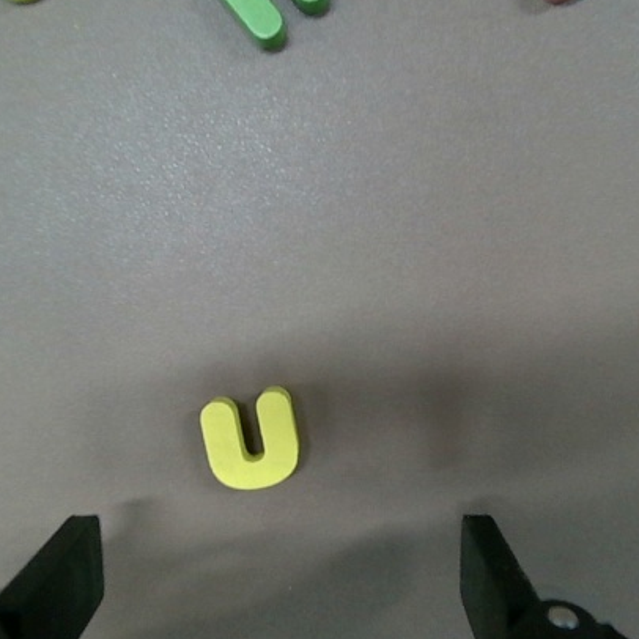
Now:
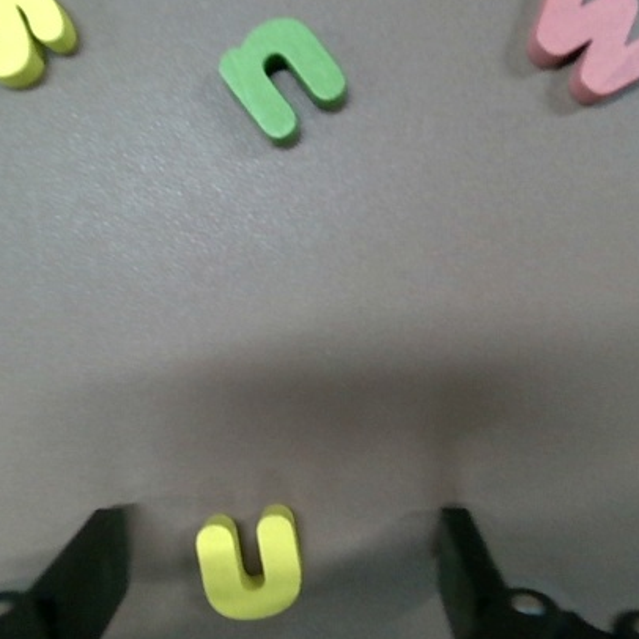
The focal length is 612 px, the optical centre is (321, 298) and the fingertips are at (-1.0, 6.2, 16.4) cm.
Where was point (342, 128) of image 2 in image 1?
[326, 32]
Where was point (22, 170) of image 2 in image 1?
[30, 79]
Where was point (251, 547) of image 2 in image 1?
[252, 426]
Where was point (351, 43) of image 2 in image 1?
out of view
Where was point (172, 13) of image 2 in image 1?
out of view
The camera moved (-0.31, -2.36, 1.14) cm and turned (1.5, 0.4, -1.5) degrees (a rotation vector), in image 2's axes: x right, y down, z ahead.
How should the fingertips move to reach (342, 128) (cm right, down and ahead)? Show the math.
Match in image 1: (326, 32)
Lens distortion: small
With the camera's turn undone = (326, 32) rotated by (-1.5, -0.4, 1.5) degrees = (328, 51)
Shift in y = 51 − 128 = -77 px
Pixels from centre = 51 − 298 = -247 px
Depth = (focal length × move down − pixels from centre × move ahead) ÷ shift = (612 × (-2.36) − (-247) × 1.14) ÷ (-77) = (-1444.32 − (-281.58)) ÷ (-77) = -1162.74 ÷ (-77) = 15.1 cm
Right of the camera = (x − centre x) × depth ÷ focal length = (342 − 321) × 15.1 ÷ 612 = 0.5 cm
Down from the camera = (y − centre y) × depth ÷ focal length = (128 − 298) × 15.1 ÷ 612 = -4.2 cm
From the fingertips = (right, down, depth) − fingertips = (0.5, -4.2, 15.1) − (-1.0, 6.2, 16.4) = (1.5, -10.4, -1.3) cm
Between the fingers? no
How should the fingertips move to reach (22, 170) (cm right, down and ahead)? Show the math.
Match in image 1: (30, 79)
Lens distortion: small
With the camera's turn undone = (30, 79) rotated by (-1.5, -0.4, 1.5) degrees = (33, 89)
Shift in y = 89 − 170 = -81 px
Pixels from centre = 89 − 298 = -209 px
Depth = (focal length × move down − pixels from centre × move ahead) ÷ shift = (612 × (-2.36) − (-209) × 1.14) ÷ (-81) = (-1444.32 − (-238.26)) ÷ (-81) = -1206.06 ÷ (-81) = 14.9 cm
Right of the camera = (x − centre x) × depth ÷ focal length = (22 − 321) × 14.9 ÷ 612 = -7.3 cm
Down from the camera = (y − centre y) × depth ÷ focal length = (170 − 298) × 14.9 ÷ 612 = -3.1 cm
From the fingertips = (right, down, depth) − fingertips = (-7.3, -3.1, 14.9) − (-1.0, 6.2, 16.4) = (-6.3, -9.3, -1.5) cm
Between the fingers? no
